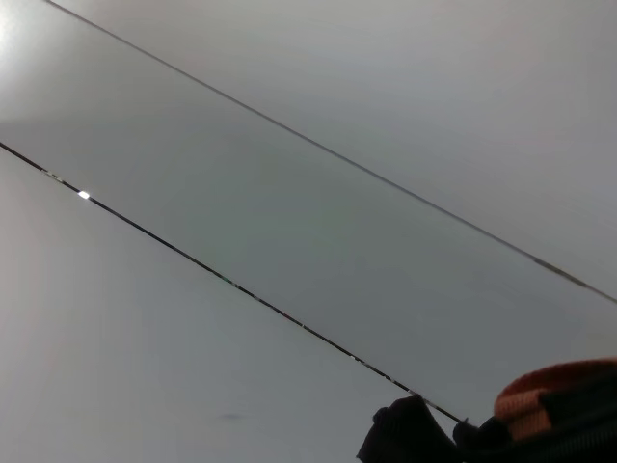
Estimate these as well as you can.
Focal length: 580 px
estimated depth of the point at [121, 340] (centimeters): 86.6
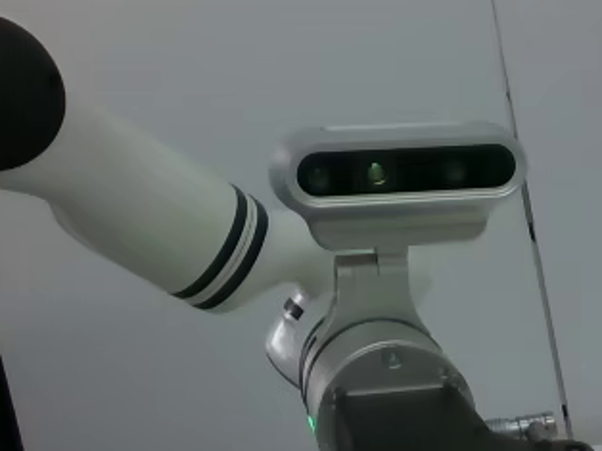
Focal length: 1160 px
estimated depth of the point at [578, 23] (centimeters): 83.8
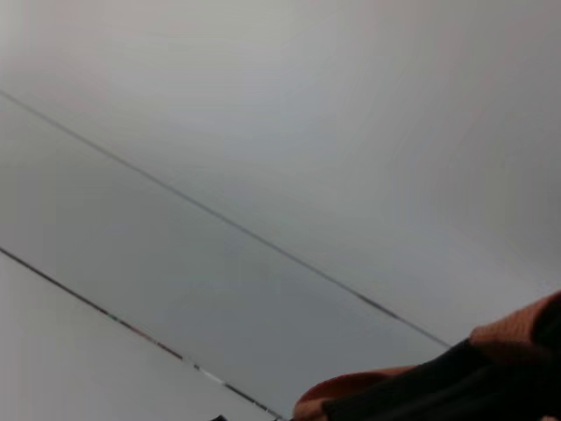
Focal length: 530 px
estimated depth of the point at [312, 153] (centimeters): 53.4
